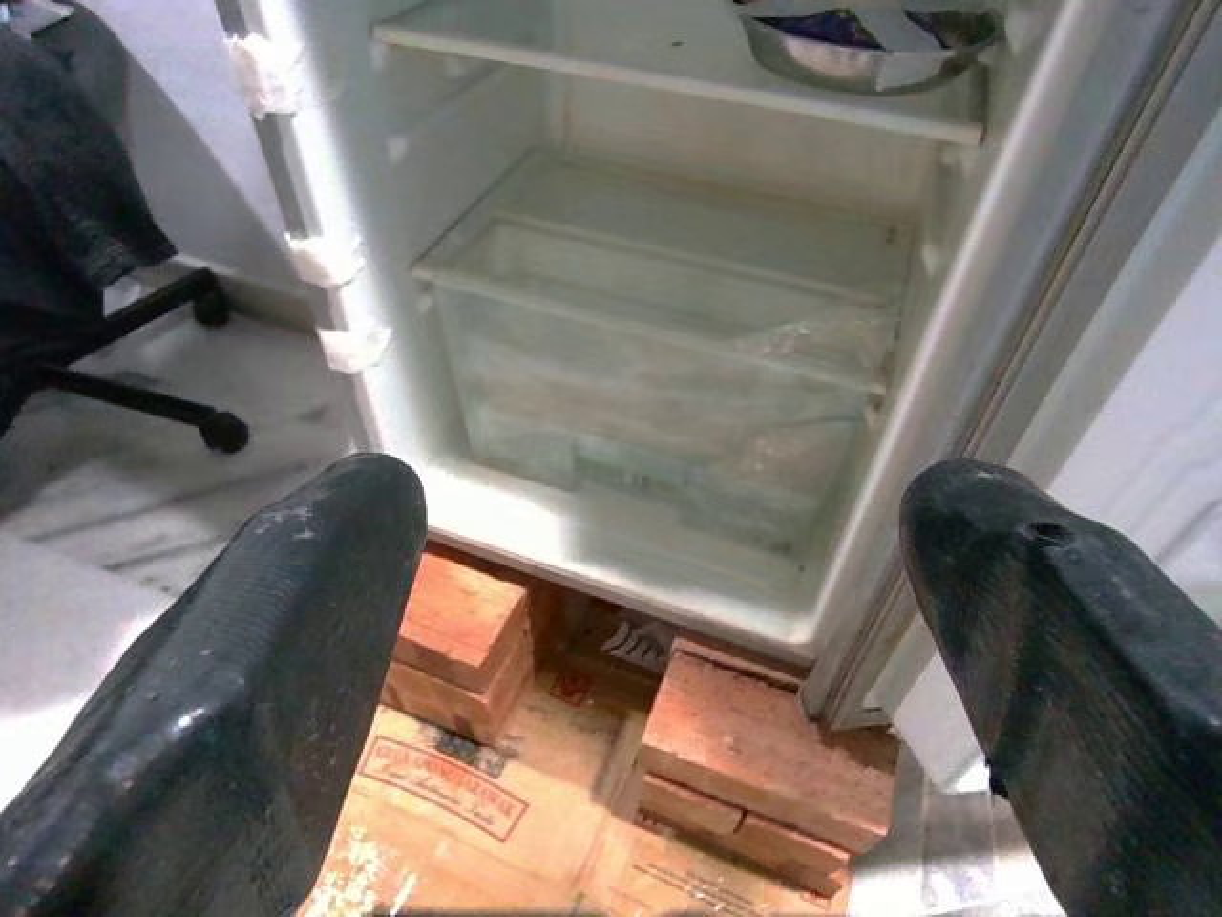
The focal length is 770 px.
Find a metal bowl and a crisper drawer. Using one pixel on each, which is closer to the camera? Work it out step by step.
Metal bowl: pixel (829, 65), depth ≈ 41.5 cm
Crisper drawer: pixel (694, 383), depth ≈ 60.3 cm
Compare the depths: 41.5 < 60.3
Closer: metal bowl
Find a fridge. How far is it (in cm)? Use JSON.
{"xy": [600, 425], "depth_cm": 67.6}
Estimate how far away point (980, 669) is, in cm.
8.2
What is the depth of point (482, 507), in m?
0.735
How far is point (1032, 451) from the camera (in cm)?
37.6
